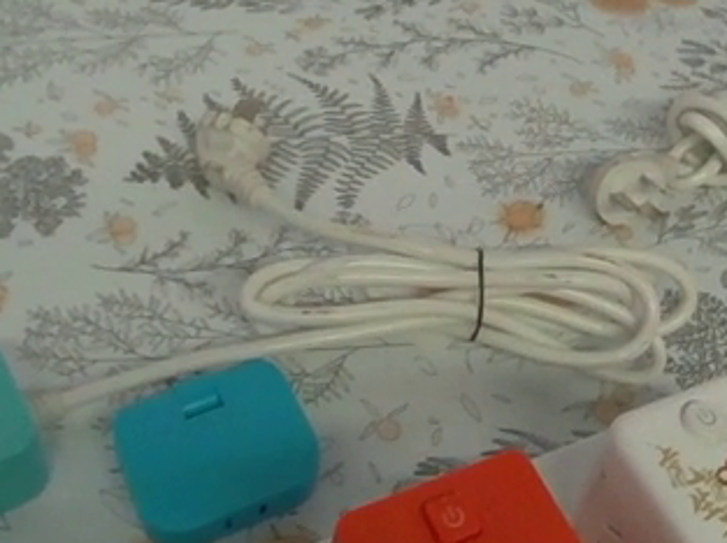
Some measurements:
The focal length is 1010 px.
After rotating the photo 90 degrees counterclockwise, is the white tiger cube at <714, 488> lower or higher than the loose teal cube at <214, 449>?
higher
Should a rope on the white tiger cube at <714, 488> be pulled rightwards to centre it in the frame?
no
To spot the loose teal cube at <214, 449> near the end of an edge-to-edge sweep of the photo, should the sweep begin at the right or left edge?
right
